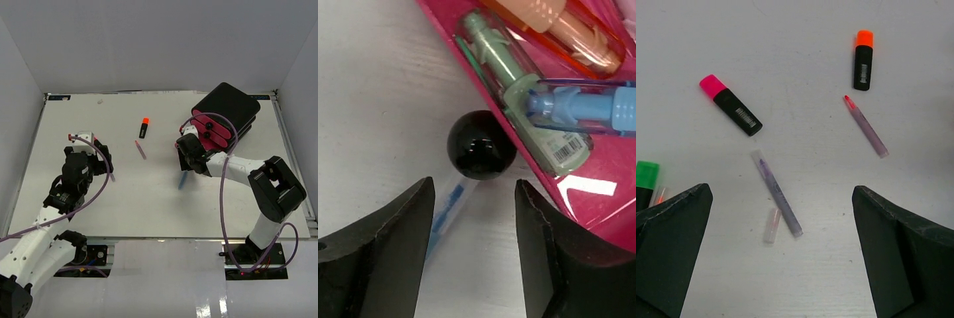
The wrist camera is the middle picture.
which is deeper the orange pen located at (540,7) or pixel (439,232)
pixel (439,232)
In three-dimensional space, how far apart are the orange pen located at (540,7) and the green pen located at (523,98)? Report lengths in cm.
3.9 cm
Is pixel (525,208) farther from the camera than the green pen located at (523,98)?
no
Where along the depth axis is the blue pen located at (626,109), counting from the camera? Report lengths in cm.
14.2 cm
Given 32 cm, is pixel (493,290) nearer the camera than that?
yes
